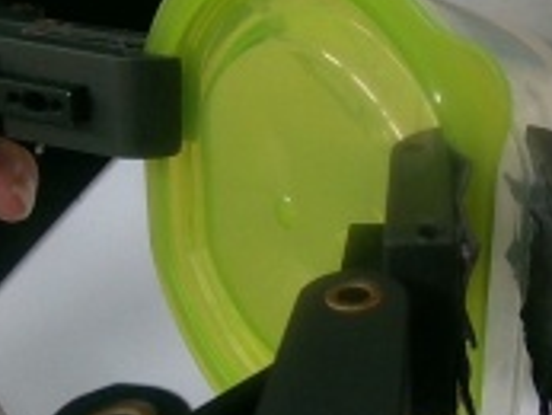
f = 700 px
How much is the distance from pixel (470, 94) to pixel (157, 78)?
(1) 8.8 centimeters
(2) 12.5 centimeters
(1)
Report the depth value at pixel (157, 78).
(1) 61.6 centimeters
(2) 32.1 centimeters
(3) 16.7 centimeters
(3)
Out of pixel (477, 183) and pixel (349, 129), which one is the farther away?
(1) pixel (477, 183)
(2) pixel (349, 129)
(2)
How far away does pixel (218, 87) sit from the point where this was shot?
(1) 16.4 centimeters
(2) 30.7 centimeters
(1)
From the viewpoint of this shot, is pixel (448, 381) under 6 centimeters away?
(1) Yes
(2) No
(2)
